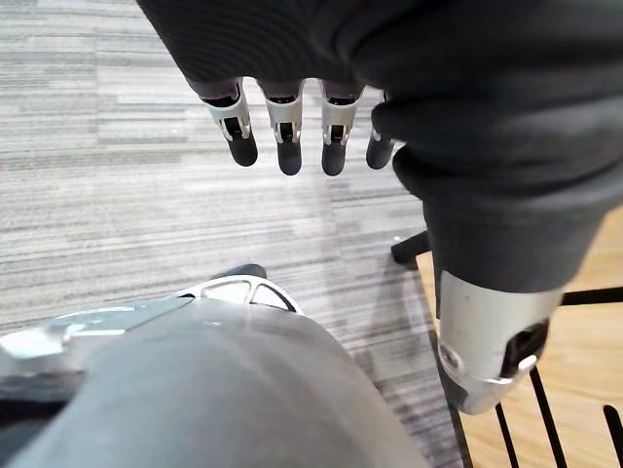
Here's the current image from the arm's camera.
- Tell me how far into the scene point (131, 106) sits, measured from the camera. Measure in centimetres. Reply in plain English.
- Estimated at 67.7 cm.
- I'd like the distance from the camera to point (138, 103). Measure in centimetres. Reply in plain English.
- Maybe 68.3 cm.
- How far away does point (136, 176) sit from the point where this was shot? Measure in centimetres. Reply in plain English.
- I'd say 64.1 cm.
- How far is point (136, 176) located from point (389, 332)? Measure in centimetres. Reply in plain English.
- Roughly 66.8 cm.
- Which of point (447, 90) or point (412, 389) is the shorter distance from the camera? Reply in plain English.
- Going with point (447, 90).
